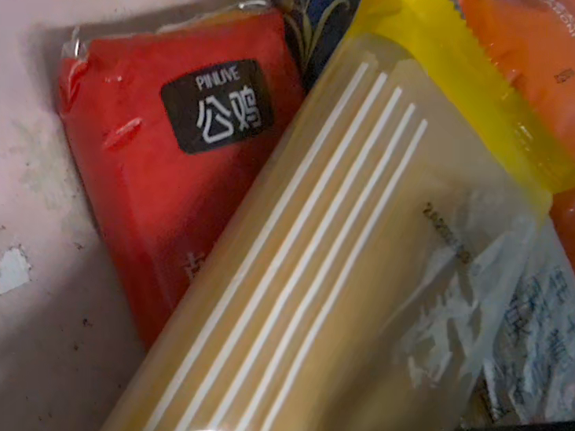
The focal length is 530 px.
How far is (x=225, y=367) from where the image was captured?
11.4 centimetres

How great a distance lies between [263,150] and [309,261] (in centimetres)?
4.2

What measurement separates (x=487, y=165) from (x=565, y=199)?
0.13 metres

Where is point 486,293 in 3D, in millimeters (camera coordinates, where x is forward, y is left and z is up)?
(175, -52, -22)

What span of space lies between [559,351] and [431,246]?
0.278 ft

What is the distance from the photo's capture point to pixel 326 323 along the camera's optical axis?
0.433 feet

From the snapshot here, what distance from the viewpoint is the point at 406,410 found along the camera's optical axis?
0.14 metres

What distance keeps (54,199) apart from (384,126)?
0.09 metres

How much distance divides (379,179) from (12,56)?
10.6 centimetres

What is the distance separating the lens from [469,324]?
0.17 meters

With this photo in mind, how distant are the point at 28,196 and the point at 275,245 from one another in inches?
2.67

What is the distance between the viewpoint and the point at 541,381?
0.686 ft

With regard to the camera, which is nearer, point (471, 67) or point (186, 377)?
point (186, 377)

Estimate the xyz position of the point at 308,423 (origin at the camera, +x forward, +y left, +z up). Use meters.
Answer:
(0.123, -0.004, -0.044)

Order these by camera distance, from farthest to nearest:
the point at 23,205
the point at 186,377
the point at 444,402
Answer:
1. the point at 444,402
2. the point at 23,205
3. the point at 186,377

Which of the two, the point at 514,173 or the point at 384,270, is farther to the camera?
the point at 514,173

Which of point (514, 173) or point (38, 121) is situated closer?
point (38, 121)

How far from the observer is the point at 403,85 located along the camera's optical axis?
16.6 cm

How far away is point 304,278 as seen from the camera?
13.1 cm

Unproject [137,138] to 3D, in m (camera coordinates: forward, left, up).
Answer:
(0.135, 0.039, 0.019)

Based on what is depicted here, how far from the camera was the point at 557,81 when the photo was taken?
0.30 m

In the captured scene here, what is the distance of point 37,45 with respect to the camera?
0.15 metres

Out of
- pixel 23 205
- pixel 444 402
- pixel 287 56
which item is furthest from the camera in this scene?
pixel 287 56
